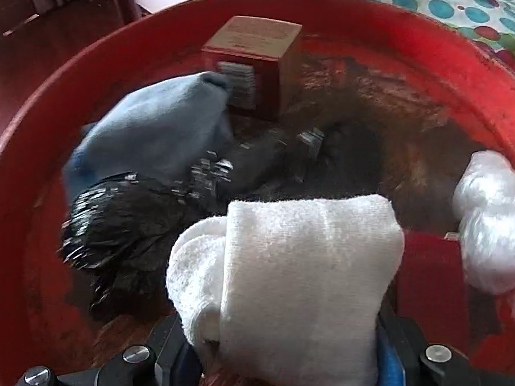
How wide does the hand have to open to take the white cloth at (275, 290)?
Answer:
about 5.9 centimetres
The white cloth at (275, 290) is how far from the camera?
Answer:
about 8.6 centimetres
